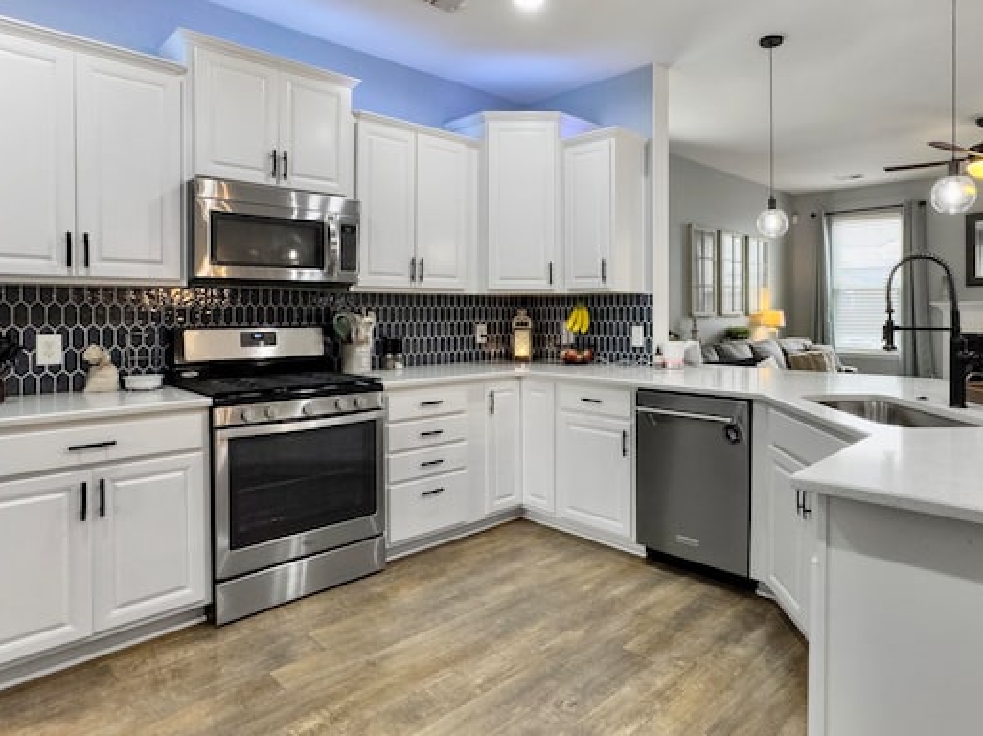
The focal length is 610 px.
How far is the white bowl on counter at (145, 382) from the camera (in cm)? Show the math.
Opposite edges: (122, 382), (163, 381)
True size ≈ 17.7 cm
Size in the image = √((163 − 122)² + (382 − 381)²) = 41 px
Distance from the camera = focal length × true size ÷ size in the image = 610 × 17.7 ÷ 41 = 263.3 cm
